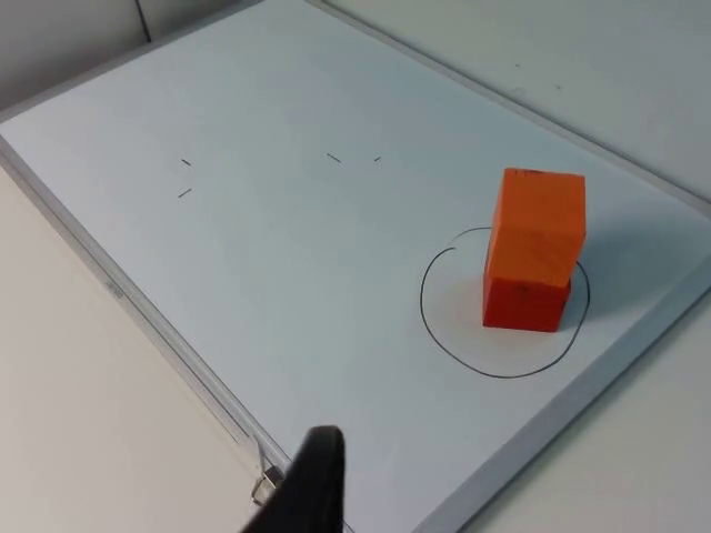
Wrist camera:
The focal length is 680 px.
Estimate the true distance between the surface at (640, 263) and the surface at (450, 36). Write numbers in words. thirty-six centimetres
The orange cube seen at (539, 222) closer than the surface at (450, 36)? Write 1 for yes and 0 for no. 1
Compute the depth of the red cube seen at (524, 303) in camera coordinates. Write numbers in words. forty-five centimetres
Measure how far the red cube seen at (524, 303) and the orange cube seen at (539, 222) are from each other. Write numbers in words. seven centimetres
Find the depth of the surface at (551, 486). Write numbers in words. forty-one centimetres
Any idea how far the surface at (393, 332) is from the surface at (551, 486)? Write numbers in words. fourteen centimetres
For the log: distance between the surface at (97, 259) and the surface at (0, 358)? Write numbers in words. ten centimetres
